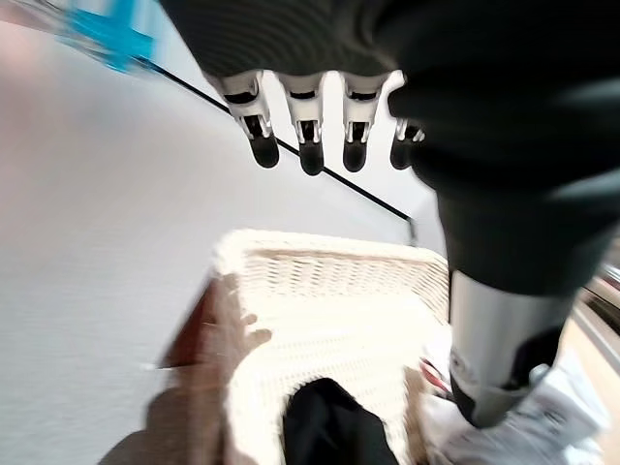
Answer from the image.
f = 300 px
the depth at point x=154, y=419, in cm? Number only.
22.6
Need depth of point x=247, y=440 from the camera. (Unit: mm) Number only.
171
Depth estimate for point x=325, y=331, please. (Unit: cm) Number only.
31.9
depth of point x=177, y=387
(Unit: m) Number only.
0.252
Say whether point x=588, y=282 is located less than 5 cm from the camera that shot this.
no
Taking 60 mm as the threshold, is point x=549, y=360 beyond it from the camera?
yes
